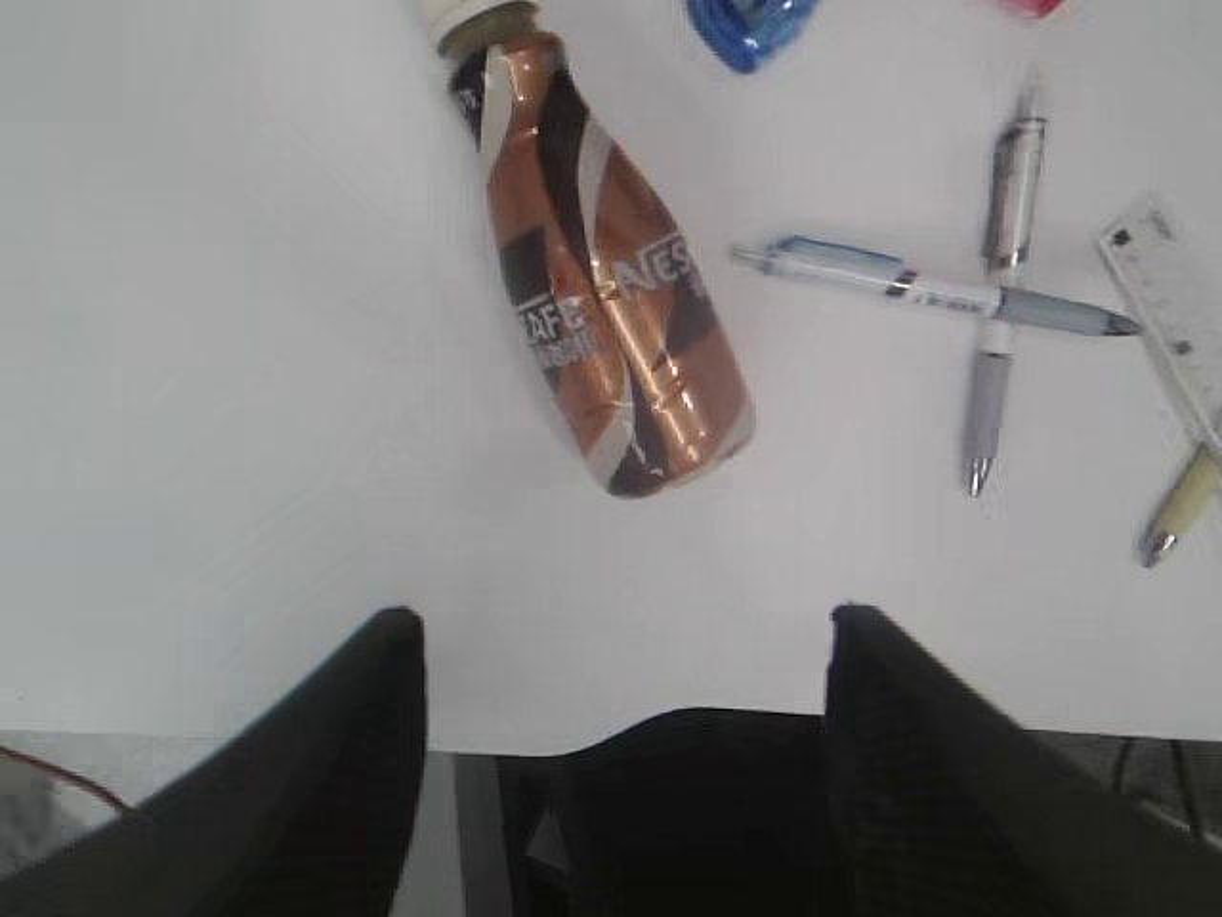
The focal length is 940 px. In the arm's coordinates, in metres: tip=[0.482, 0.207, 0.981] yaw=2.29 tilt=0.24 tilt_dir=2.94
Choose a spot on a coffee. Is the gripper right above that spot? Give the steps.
Coffee: at (610, 325)
Spot straight below the gripper: (506, 380)
Offset right in the picture ≈ 0.027 m
Offset up in the picture ≈ 0.024 m
Picture right, in the arm's axes = (cos(yaw), sin(yaw)) = (cos(2.29), sin(2.29)) = (-0.659, 0.752)
Picture up, in the arm's axes = (-sin(yaw), cos(yaw)) = (-0.752, -0.659)
Move = offset right * picture right + offset up * picture up = 0.027 * (-0.659, 0.752) + 0.024 * (-0.752, -0.659) = (-0.036, 0.004) m
Target = tip + move = (0.482, 0.207) + (-0.036, 0.004) = (0.446, 0.211) m
Length of the move = sqrt((-0.036)^2 + 0.004^2) = 0.036 m
Lined up (within 0.02 m)? 0.036 >= 0.02, so no
